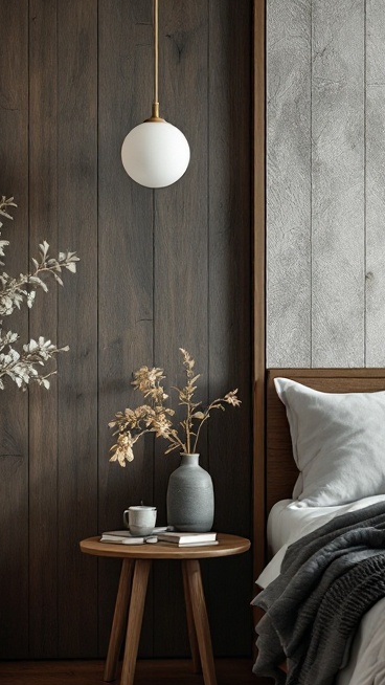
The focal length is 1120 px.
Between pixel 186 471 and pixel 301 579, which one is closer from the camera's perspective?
pixel 301 579

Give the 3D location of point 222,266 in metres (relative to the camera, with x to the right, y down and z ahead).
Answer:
(0.11, -0.27, 3.94)

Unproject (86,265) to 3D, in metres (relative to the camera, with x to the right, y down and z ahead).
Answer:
(-0.37, -0.27, 3.89)

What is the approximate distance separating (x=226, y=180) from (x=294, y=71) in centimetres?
45

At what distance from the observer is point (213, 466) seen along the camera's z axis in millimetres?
3924

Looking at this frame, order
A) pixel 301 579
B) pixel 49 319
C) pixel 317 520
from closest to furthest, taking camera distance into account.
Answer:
1. pixel 301 579
2. pixel 317 520
3. pixel 49 319

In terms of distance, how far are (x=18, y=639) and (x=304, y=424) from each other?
4.00 feet

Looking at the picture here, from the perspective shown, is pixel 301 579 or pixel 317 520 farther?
pixel 317 520

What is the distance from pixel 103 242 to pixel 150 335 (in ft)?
1.19

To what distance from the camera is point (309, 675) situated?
104 inches

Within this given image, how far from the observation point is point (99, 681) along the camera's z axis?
362 cm

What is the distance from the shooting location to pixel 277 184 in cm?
391

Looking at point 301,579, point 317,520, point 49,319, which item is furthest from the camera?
point 49,319

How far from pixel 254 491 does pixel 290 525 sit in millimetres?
394

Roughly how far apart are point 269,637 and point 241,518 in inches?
42.2

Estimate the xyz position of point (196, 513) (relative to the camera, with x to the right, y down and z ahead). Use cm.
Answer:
(1, 55, 359)

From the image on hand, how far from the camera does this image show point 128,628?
340 centimetres

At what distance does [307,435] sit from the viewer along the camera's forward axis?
12.2ft

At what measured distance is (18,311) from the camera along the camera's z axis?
3.87 meters

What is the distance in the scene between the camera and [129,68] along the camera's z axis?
3911 millimetres

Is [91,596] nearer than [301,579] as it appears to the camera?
No

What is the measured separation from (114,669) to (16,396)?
3.15ft

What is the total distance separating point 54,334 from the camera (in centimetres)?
388
